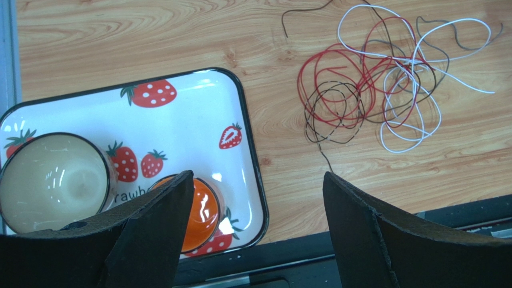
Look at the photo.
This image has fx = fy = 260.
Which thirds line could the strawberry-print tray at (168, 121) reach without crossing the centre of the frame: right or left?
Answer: left
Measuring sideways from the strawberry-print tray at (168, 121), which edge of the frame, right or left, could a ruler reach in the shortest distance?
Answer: left
